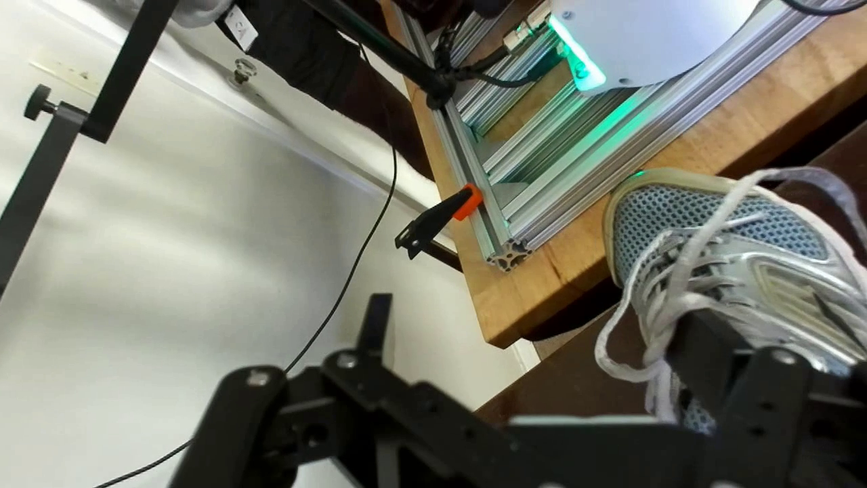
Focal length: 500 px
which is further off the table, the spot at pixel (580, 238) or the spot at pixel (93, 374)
The spot at pixel (93, 374).
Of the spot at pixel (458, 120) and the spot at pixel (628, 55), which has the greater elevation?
The spot at pixel (628, 55).
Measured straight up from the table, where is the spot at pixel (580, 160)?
0.035 meters.
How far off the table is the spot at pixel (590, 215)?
0.000 meters.
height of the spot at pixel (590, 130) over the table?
0.030 meters.
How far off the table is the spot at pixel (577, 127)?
0.030 meters.
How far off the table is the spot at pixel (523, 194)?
0.037 meters.
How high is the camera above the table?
0.366 meters.
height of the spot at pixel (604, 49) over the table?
0.073 meters.
